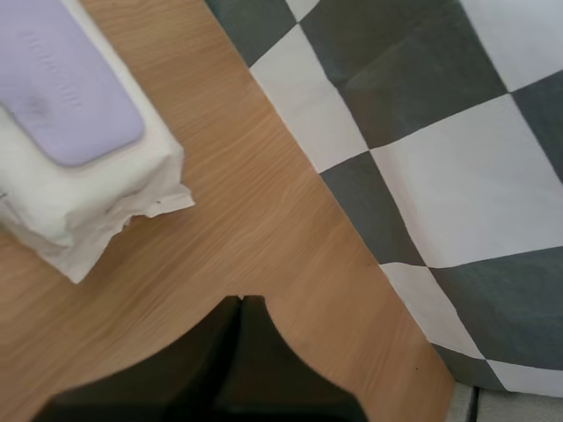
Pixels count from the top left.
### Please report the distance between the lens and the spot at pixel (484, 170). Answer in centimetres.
29.5

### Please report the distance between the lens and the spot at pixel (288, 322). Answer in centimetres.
36.0

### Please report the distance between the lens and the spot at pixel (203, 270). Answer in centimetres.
31.4

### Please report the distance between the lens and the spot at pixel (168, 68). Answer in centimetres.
33.9

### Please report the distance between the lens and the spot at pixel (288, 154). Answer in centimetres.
41.4

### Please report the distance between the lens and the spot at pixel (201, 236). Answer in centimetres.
32.0

